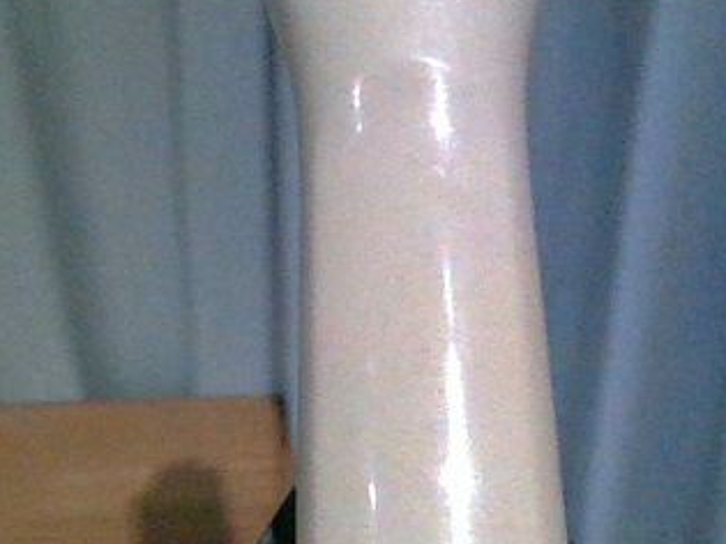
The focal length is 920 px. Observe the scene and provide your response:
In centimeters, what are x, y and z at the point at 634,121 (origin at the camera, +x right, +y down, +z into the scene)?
(17.7, -9.8, 61.2)

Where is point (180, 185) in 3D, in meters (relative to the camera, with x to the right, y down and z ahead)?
(-0.131, -0.062, 0.662)

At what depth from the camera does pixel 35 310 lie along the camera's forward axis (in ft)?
2.267

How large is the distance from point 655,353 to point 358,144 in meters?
0.651

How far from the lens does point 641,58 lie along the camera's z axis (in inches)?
23.44

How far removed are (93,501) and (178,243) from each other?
0.643ft

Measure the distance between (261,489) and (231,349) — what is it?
0.437 ft

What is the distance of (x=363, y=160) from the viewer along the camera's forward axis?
3.44 inches

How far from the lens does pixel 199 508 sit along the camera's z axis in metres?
0.607

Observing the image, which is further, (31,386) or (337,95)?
(31,386)

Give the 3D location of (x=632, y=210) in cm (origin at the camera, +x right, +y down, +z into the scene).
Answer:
(18.4, -4.1, 63.8)

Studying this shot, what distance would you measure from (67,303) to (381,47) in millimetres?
642

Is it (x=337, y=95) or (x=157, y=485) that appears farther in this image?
(x=157, y=485)

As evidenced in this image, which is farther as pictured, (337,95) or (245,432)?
(245,432)

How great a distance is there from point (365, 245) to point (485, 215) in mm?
11

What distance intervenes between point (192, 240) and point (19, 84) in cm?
16.1

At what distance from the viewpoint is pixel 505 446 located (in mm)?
77

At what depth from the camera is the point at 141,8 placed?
2.004 feet

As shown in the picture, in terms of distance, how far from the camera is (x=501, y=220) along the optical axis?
0.086 meters

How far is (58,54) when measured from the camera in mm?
618

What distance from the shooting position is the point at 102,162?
0.648 m
